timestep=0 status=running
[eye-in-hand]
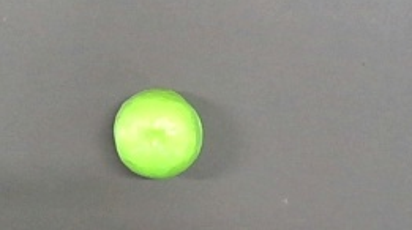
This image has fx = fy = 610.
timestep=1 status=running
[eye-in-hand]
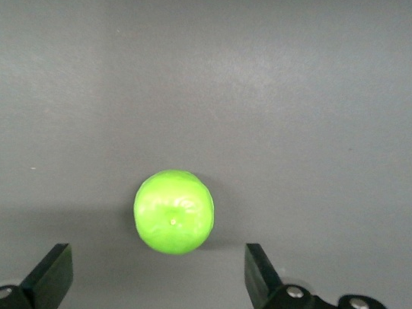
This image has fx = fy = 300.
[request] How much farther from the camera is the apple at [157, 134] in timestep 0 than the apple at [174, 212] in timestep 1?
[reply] 25.6 cm
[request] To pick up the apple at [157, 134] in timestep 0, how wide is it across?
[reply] approximately 7.6 cm
